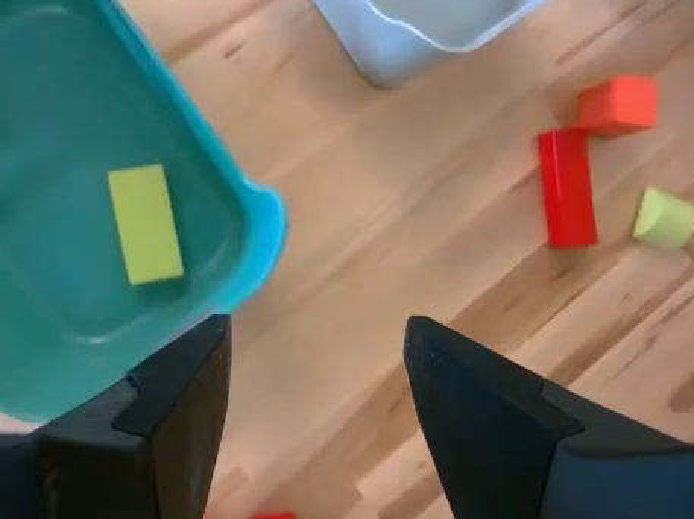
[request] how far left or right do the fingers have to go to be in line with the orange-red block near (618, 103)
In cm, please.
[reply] 19.2 cm to the right
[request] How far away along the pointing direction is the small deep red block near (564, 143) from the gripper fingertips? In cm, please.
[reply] Around 21.6 cm
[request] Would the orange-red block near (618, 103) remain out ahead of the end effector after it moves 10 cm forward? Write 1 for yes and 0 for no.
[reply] 1
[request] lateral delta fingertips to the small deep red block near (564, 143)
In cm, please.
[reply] 16.6 cm to the right
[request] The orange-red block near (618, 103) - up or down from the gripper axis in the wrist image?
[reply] Up
